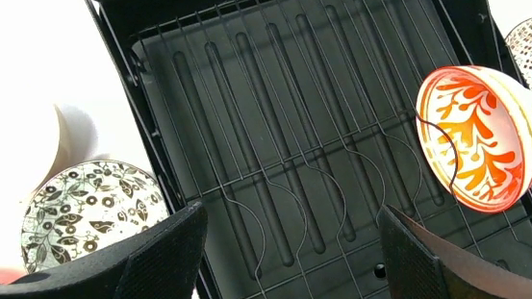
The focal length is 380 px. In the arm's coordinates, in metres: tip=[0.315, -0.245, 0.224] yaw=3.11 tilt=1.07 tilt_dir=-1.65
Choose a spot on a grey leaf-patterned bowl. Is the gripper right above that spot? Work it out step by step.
Grey leaf-patterned bowl: pixel (97, 203)
Going straight down, the gripper lands at: (280, 226)
Error right in the picture: about -0.164 m
Error up in the picture: about 0.017 m
Picture right, in the arm's axes = (cos(yaw), sin(yaw)) = (cos(3.11), sin(3.11)) = (-1.000, 0.032)
Picture up, in the arm's axes = (-sin(yaw), cos(yaw)) = (-0.032, -1.000)
Move = error right * picture right + error up * picture up = -0.164 * (-1.000, 0.032) + 0.017 * (-0.032, -1.000) = (0.163, -0.022) m
New position = tip + move = (0.315, -0.245) + (0.163, -0.022) = (0.478, -0.267) m
Length of the move = sqrt(0.163^2 + (-0.022)^2) = 0.164 m
Lined up (within 0.02 m)? 0.164 >= 0.02, so no
